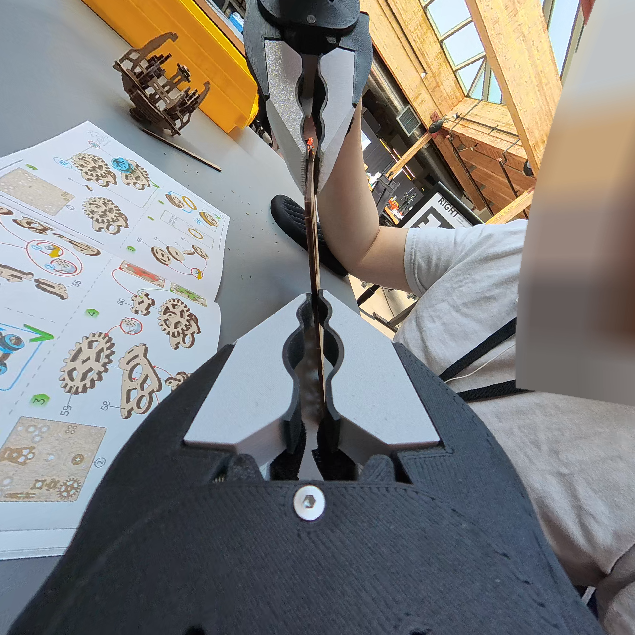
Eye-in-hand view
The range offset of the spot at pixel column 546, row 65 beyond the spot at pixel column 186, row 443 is 3.470 m.
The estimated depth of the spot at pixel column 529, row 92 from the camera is 3.697 m.
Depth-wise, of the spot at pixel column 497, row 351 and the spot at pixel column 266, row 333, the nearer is the spot at pixel column 266, row 333.
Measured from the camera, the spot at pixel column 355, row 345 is 0.095 m away.
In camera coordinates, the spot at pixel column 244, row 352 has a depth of 0.092 m.
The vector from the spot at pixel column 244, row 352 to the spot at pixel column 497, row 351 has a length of 0.337 m.
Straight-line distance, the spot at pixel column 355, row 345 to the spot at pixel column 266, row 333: 0.034 m.
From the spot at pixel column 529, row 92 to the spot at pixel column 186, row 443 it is 5.657 m.
